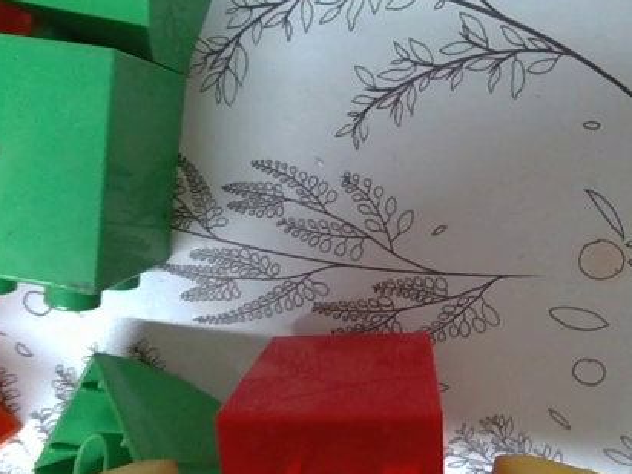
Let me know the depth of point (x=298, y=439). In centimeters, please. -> 8.3 centimeters
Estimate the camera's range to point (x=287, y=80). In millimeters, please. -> 118 millimeters
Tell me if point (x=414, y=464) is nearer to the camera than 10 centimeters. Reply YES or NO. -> YES
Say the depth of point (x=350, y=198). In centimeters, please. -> 11.9 centimeters
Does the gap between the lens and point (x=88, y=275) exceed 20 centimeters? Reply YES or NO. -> NO
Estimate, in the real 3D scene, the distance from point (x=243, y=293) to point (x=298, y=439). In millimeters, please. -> 47 millimeters
